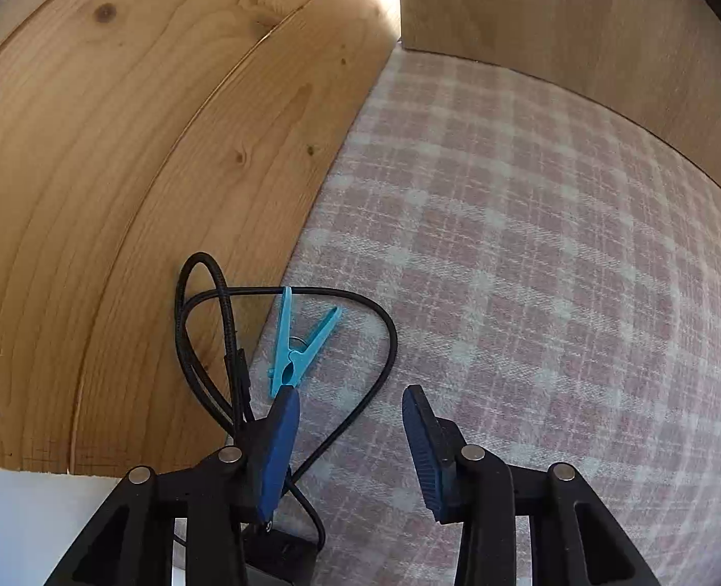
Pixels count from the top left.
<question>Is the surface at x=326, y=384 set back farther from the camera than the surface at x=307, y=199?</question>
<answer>No.</answer>
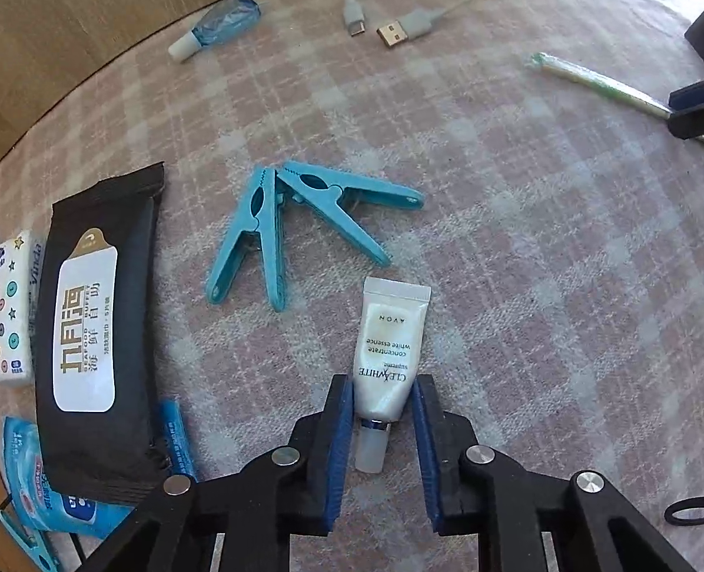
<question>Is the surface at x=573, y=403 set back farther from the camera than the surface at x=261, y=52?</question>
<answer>No.</answer>
